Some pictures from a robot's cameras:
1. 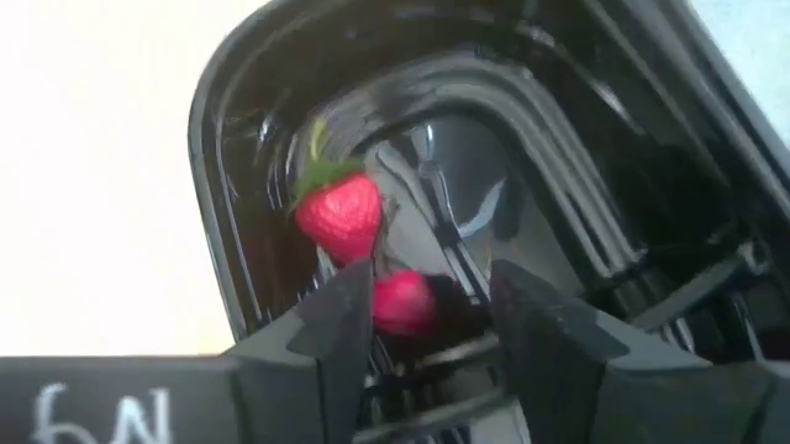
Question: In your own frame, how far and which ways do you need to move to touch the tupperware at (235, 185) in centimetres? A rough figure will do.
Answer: left by 6 centimetres / up by 2 centimetres / forward by 2 centimetres

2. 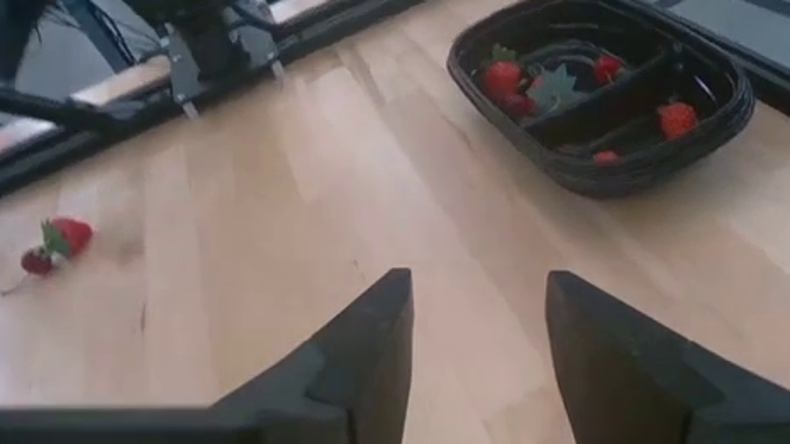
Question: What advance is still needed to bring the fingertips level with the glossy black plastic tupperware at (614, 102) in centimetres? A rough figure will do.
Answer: ~30 centimetres

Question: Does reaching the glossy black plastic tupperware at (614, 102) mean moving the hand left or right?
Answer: right

